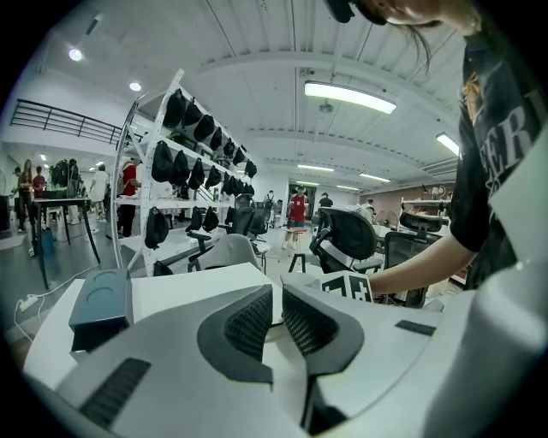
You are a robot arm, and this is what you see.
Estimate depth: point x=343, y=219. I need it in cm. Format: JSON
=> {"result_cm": 45.6}
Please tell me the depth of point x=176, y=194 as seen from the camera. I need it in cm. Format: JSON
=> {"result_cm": 321.0}
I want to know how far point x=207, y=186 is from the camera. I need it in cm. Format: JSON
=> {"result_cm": 117.0}
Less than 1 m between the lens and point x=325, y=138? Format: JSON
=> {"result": false}
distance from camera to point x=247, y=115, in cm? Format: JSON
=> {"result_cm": 222.4}
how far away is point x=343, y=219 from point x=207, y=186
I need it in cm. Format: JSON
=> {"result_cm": 121.4}
